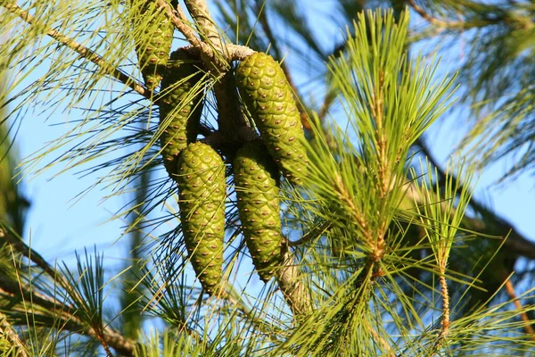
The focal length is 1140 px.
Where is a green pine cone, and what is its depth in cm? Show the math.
Pixel: (202, 210)
Endpoints: (199, 142), (208, 292)
Size in the image = √((208 - 199)² + (292 - 142)²) = 150 px
Actual size ≈ 10.2 cm
Distance from the camera = focal length × actual size / size in the image = 1140 × 10.2 / 150 = 77.5 cm
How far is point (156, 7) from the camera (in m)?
0.768
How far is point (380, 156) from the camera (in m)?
0.706
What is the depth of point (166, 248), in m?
0.865
